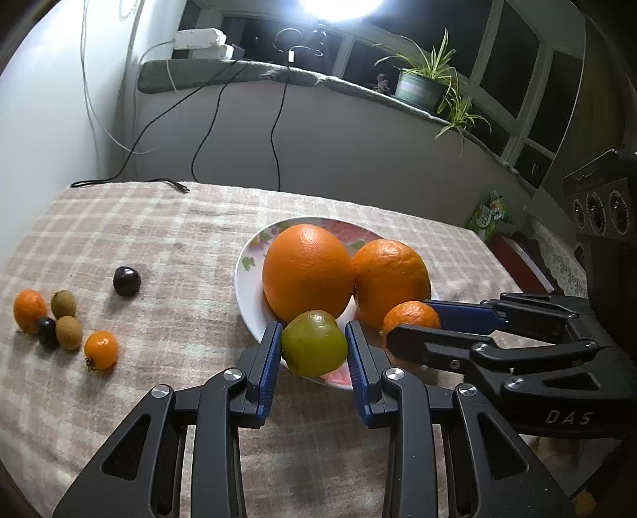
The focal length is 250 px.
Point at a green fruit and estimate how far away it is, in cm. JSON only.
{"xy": [315, 344], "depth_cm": 10.4}
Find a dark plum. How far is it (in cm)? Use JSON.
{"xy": [126, 281], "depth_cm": 15.5}
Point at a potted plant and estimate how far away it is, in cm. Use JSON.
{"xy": [422, 86], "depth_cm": 49.9}
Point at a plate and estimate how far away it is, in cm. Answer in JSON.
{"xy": [244, 279], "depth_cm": 17.0}
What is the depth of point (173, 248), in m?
0.210
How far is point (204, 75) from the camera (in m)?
0.365
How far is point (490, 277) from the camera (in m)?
0.336
